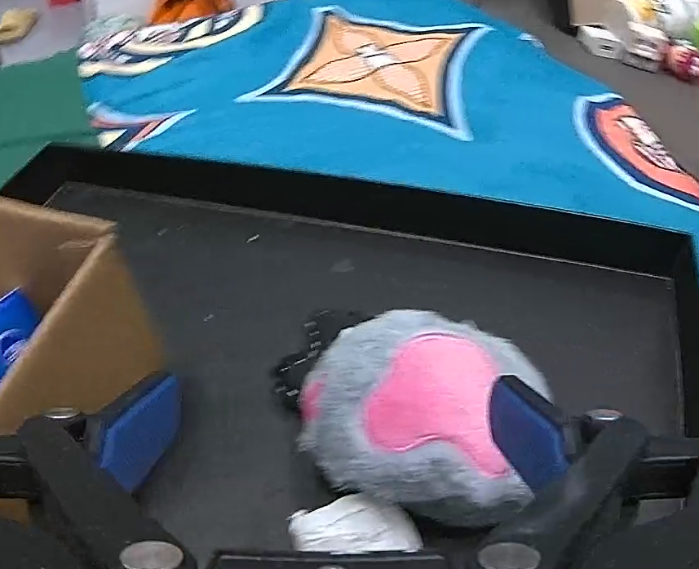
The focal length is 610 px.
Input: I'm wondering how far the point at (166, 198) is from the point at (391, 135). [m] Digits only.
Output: 0.165
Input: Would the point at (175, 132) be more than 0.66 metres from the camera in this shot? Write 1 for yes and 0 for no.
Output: 0
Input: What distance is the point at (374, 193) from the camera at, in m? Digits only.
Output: 0.331
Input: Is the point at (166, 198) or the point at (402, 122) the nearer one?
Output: point at (166, 198)
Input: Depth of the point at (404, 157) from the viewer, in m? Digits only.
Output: 0.410
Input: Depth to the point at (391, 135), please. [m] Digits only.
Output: 0.426
